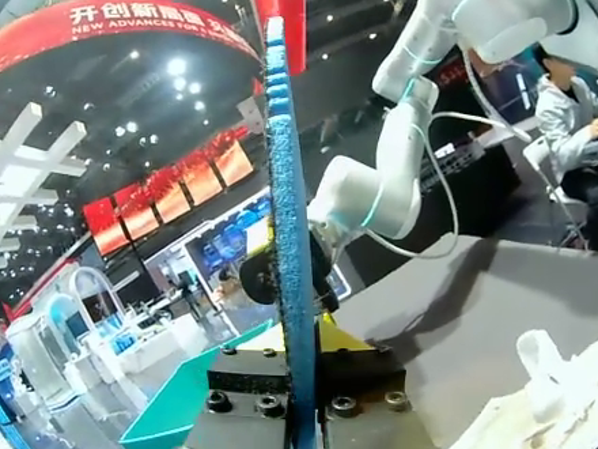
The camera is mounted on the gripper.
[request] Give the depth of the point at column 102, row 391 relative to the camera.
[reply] 12.5 feet
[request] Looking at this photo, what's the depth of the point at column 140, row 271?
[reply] 20.4 feet
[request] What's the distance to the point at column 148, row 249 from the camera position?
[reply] 20.7 feet
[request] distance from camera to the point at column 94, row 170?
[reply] 18.2 feet
